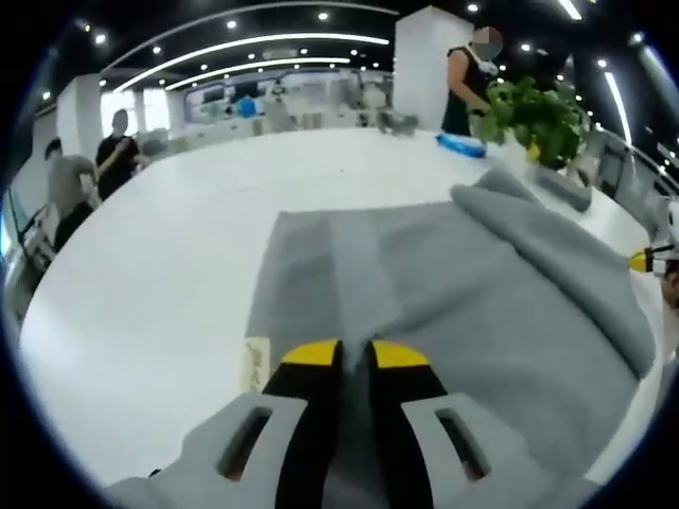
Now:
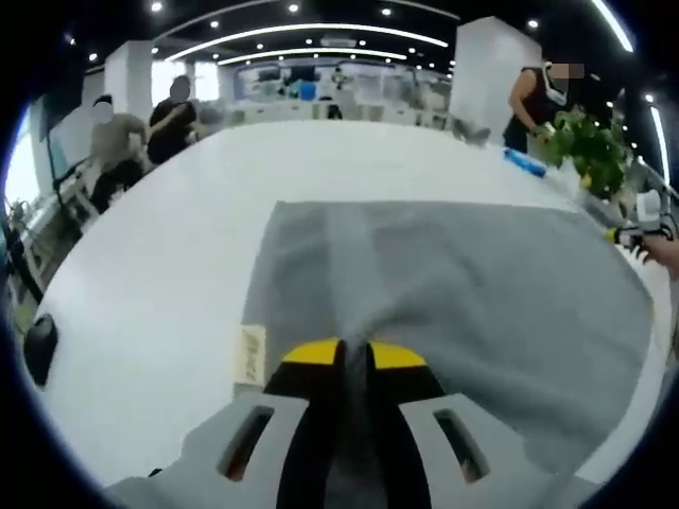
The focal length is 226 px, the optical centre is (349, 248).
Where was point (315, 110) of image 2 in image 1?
[257, 126]
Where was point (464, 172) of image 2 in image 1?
[365, 169]
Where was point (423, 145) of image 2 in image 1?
[332, 148]
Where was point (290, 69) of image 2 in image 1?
[234, 87]
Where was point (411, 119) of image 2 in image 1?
[352, 121]
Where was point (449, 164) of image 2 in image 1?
[350, 164]
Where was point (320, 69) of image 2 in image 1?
[265, 83]
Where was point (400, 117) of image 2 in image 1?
[341, 120]
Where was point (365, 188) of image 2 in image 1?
[222, 218]
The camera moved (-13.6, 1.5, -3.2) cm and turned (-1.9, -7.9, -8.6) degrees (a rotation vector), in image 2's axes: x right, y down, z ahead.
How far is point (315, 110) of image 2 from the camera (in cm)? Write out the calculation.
In image 1: (257, 126)
Lens distortion: too large to triangulate
Depth ≈ 206.5 cm
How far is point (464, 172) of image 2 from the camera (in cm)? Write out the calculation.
In image 1: (365, 169)
Lens distortion: too large to triangulate
Depth ≈ 41.0 cm
